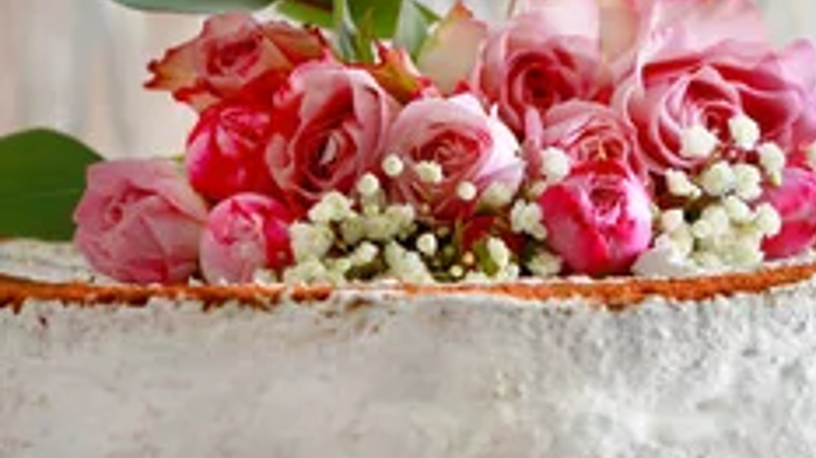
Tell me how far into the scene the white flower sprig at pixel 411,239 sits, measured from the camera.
About 0.991 m from the camera.

